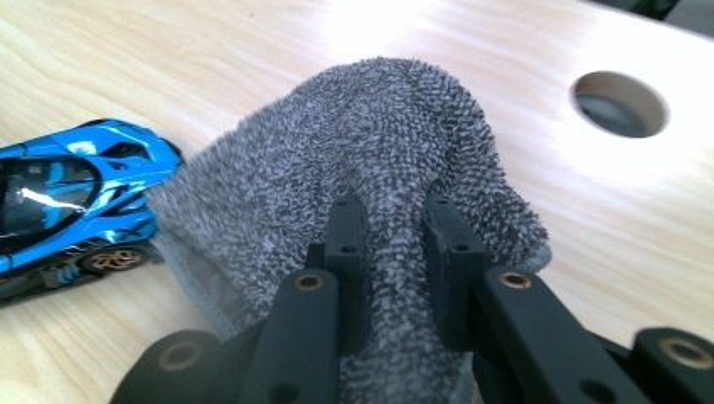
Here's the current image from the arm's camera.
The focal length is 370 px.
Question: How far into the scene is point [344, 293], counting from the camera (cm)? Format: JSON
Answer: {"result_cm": 7.5}

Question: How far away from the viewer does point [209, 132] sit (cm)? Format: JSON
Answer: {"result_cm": 18.9}

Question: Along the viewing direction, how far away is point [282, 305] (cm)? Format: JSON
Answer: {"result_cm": 6.3}

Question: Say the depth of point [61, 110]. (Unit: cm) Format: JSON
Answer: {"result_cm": 19.6}

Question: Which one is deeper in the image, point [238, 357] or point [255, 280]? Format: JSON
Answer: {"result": "point [255, 280]"}

